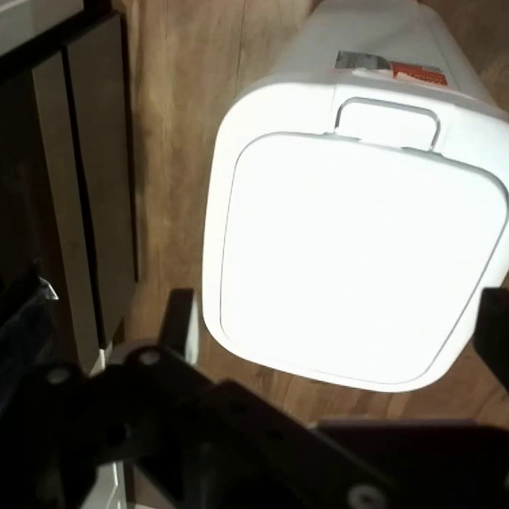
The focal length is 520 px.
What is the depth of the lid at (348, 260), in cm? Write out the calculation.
Physical size ~ 26.6 cm
Opposite edges: (225, 237), (477, 285)
Size in pixels = sqrt((477 - 225)**2 + (285 - 237)**2) = 257 px
Distance = focal length * physical size / size in pixels = 520 * 26.6 / 257 = 53.8 cm
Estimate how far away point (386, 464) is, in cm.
8.5
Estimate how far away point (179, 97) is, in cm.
110.6
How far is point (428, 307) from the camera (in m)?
0.563
